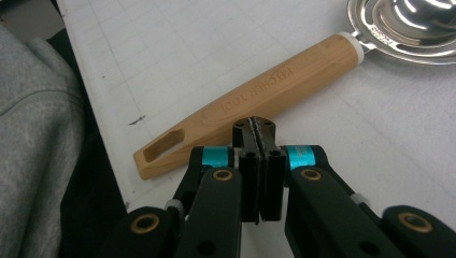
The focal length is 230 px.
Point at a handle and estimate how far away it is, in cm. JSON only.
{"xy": [294, 80], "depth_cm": 11.6}
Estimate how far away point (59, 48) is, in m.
0.30
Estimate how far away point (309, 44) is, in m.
0.14
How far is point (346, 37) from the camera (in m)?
0.12
